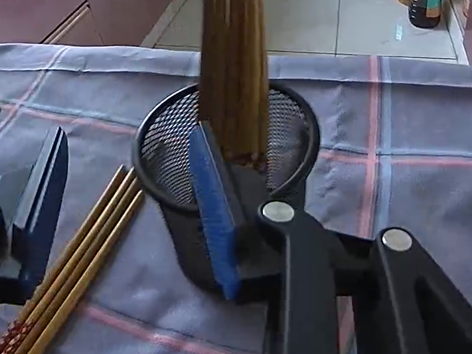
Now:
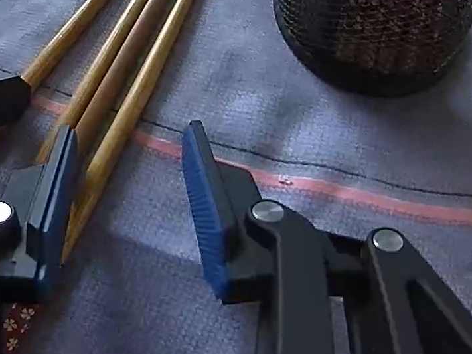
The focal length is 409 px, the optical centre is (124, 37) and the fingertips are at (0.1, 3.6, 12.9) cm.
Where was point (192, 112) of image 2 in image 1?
[114, 297]
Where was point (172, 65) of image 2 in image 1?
[105, 269]
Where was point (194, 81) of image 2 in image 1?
[118, 279]
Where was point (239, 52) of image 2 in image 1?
[147, 265]
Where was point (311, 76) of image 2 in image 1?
[187, 281]
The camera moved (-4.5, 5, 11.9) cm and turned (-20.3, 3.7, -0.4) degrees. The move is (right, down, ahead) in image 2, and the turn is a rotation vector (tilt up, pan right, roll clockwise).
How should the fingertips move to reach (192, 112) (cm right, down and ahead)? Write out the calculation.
In image 1: (114, 297)
Lens distortion: large, but it mostly cancels out here
With the camera's turn undone = (114, 297) rotated by (20.3, -3.7, 0.4) degrees = (89, 125)
Shift in x = 89 - 192 = -103 px
Pixels from centre = 89 - 124 = -35 px
Depth = (focal length × move right - pixels from centre × move ahead) / shift = (409 × (-4.5) - (-35) × 11.9) / (-103) = (-1840.5 - (-416.5)) / (-103) = -1424 / (-103) = 13.8 cm
Right of the camera = (x - centre x) × depth / focal length = (192 - 124) × 13.8 / 409 = 2.3 cm
Down from the camera = (y - centre y) × depth / focal length = (112 - 37) × 13.8 / 409 = 2.5 cm
From the fingertips = (right, down, depth) - fingertips = (2.3, 2.5, 13.8) - (0.1, 3.6, 12.9) = (2.2, -1.1, 0.9) cm
If I closed now, would that point be between the fingertips? maybe
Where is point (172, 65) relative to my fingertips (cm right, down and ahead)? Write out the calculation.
In image 1: (105, 269)
Lens distortion: large, but it mostly cancels out here
With the camera's turn undone = (105, 269) rotated by (20.3, -3.7, 0.4) degrees = (81, 104)
Shift in x = 81 - 172 = -91 px
Pixels from centre = 81 - 124 = -43 px
Depth = (focal length × move right - pixels from centre × move ahead) / shift = (409 × (-4.5) - (-43) × 11.9) / (-91) = (-1840.5 - (-511.7)) / (-91) = -1328.8 / (-91) = 14.6 cm
Right of the camera = (x - centre x) × depth / focal length = (172 - 124) × 14.6 / 409 = 1.7 cm
Down from the camera = (y - centre y) × depth / focal length = (65 - 37) × 14.6 / 409 = 1.0 cm
From the fingertips = (right, down, depth) - fingertips = (1.7, 1.0, 14.6) - (0.1, 3.6, 12.9) = (1.6, -2.6, 1.7) cm
If I closed now, would that point be between the fingertips? no
